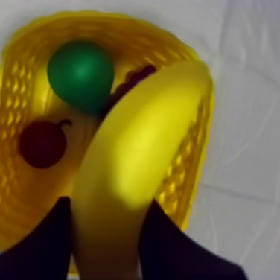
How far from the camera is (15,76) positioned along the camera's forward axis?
8.65 inches

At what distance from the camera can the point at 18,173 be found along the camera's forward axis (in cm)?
27.5

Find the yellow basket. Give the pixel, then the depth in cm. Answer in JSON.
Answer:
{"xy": [7, 172], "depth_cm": 24.3}

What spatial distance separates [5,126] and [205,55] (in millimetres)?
245

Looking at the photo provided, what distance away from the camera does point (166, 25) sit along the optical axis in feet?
1.051

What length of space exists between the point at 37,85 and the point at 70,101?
0.167 feet

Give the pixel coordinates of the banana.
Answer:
[138, 164]

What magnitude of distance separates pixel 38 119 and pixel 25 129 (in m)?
0.029

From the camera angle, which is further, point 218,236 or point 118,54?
point 218,236

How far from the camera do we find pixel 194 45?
0.336 metres

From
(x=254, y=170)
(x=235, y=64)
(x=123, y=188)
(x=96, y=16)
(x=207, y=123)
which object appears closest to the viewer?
(x=123, y=188)

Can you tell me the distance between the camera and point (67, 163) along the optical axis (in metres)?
0.306

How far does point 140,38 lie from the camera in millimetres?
244

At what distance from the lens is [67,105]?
0.295 metres

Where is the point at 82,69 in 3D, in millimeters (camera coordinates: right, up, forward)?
(-49, 62, 244)

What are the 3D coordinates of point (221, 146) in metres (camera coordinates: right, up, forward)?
(0.107, -0.009, 0.369)

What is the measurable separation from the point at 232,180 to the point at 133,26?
0.258 m

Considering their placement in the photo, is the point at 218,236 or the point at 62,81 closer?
the point at 62,81

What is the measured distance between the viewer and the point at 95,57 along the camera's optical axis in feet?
0.818
